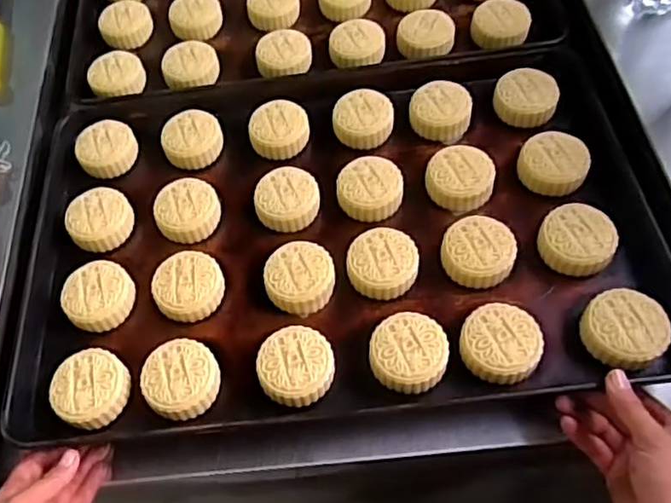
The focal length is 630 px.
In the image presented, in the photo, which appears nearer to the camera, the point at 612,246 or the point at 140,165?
the point at 612,246

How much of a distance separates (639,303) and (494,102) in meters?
0.273

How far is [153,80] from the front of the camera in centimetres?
77.3

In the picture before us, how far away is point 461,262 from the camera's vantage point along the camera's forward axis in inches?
23.03

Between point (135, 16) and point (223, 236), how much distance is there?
349 millimetres

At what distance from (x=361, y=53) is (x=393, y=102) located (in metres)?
0.081

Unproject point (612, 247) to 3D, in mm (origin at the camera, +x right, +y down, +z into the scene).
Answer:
(249, -3, 581)

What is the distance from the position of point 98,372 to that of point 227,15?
508 millimetres

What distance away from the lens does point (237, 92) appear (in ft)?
2.367

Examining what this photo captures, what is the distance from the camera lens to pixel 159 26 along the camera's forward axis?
82.8cm

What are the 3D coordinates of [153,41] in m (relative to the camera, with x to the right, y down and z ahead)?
(-0.242, -0.280, 0.824)

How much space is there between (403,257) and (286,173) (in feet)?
0.521

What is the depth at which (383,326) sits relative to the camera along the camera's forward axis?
1.822 feet

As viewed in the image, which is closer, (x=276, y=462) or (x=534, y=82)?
(x=276, y=462)

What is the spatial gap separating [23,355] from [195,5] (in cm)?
48.6

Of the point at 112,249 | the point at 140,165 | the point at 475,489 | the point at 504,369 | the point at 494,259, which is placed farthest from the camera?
the point at 475,489

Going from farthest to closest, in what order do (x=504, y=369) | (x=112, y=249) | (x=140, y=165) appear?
1. (x=140, y=165)
2. (x=112, y=249)
3. (x=504, y=369)

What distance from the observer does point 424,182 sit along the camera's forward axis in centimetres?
66.3

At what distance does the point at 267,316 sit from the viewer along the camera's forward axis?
598 mm

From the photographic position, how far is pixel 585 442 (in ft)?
1.729

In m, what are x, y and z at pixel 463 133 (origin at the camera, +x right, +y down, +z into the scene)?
(0.140, -0.129, 0.698)

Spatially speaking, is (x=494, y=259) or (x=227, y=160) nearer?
(x=494, y=259)

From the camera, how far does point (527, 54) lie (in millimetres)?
717
